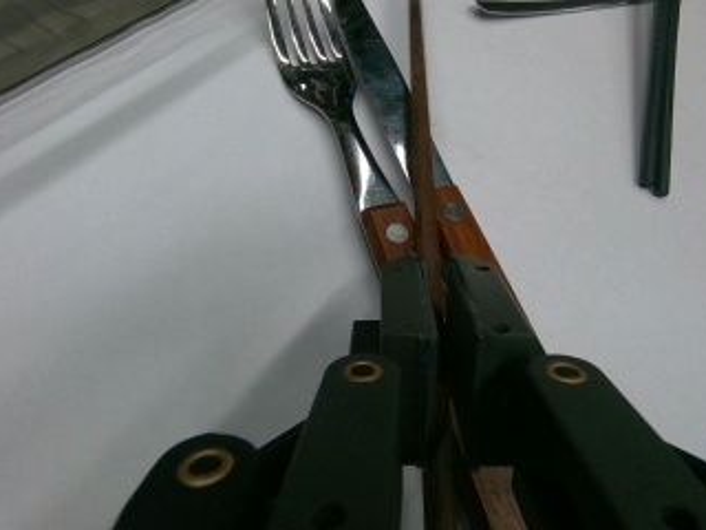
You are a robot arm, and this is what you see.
What's the distance from my viewpoint to pixel (669, 45) (mm)? 180
How far apart, point to point, are the fork near (334, 100) and the thin brown chopstick near (420, 142) (mm)? 35
Which is more close to camera, the fork near (334, 100) or pixel (632, 372)? pixel (632, 372)
How far does the camera sit from pixel (109, 237) (mm)? 129
I'd like the distance from the camera to pixel (129, 215). Answer in mm. 133
Tell me if the thin brown chopstick near (420, 142) is beyond 300 mm from the camera. Yes or no? No.
distance from the knife near (400, 109) to pixel (669, 45) (mm)? 120
Depth estimate for the knife near (400, 109), please. Answer in mm. 154
